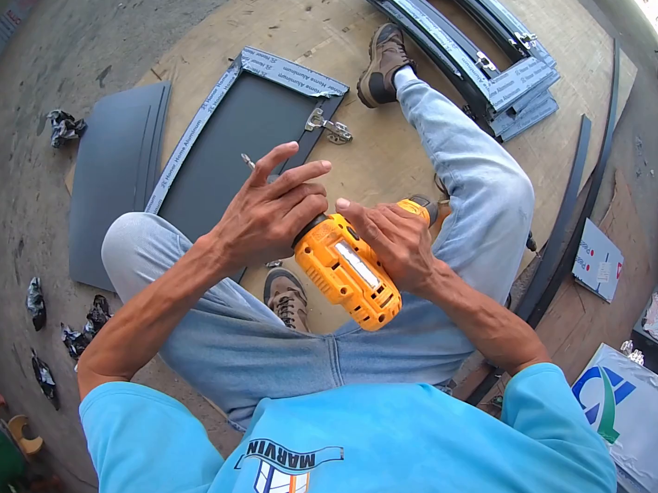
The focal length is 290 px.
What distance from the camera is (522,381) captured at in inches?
9.96

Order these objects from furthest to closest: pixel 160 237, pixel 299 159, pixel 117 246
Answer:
1. pixel 299 159
2. pixel 160 237
3. pixel 117 246

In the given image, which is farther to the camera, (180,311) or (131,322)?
(180,311)

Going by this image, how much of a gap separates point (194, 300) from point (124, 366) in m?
0.123

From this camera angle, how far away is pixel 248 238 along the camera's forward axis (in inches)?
10.28

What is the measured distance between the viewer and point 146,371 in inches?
27.58

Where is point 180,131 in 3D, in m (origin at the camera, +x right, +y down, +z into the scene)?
(-0.407, -0.310, 0.655)

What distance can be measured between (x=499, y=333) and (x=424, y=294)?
0.121m

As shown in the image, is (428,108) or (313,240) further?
(428,108)

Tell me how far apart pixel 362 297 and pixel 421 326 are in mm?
156

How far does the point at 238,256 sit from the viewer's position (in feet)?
0.903

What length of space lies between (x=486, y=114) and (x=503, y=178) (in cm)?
37.0

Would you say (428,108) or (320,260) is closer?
(320,260)

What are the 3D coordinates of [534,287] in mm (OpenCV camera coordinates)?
(584, 124, 651)

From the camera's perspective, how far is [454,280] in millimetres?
320

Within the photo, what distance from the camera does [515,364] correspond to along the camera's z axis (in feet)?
0.966

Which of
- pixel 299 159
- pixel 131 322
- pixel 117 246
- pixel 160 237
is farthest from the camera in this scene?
pixel 299 159

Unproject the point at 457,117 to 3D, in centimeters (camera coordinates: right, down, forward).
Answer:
(22.8, -22.5, 42.9)

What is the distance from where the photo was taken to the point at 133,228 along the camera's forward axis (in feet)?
0.947

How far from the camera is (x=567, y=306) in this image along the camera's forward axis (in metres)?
0.649

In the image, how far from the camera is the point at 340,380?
1.091 feet

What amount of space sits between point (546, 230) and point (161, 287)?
2.917 feet

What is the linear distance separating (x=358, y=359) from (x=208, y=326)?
0.194 metres
